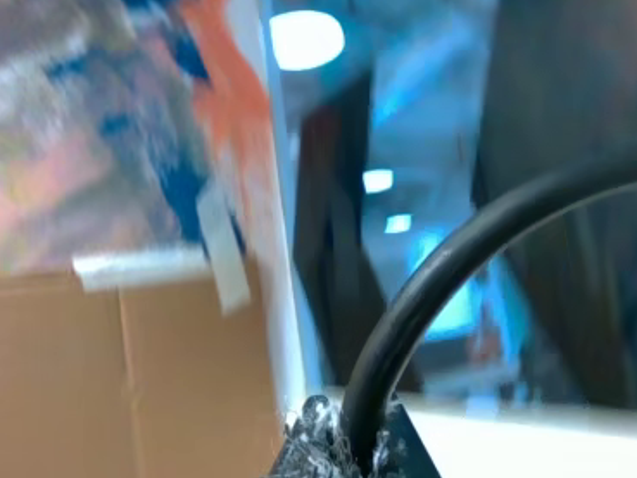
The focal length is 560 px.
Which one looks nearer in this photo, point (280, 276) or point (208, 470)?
point (208, 470)

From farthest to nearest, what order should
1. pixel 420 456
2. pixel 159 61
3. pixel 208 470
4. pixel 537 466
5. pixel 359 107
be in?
pixel 159 61, pixel 208 470, pixel 359 107, pixel 537 466, pixel 420 456

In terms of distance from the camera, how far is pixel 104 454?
0.770 metres

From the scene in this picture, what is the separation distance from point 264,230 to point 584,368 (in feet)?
1.881

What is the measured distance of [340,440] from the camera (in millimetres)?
76

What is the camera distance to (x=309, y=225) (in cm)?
87.5

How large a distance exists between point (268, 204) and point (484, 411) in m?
0.512

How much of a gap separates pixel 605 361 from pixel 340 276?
406 mm

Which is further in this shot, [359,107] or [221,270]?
[221,270]

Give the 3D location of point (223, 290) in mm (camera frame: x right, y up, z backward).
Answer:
(-149, -82, -889)

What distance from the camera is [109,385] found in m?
0.788

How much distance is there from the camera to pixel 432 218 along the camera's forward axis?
2.163 feet

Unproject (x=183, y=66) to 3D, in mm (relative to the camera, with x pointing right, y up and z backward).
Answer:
(-214, 275, -903)

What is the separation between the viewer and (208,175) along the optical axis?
90.1cm

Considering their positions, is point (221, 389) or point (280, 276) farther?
point (280, 276)

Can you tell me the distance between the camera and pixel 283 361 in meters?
0.920

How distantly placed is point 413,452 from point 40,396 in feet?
2.603

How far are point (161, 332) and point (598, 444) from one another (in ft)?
1.983

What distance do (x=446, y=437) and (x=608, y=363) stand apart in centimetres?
18.7

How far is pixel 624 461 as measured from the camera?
411mm

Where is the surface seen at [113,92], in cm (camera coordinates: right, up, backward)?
(-30.5, 21.8, -84.5)

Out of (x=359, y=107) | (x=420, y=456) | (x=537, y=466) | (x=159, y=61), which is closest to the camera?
(x=420, y=456)

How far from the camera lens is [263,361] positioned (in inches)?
35.56
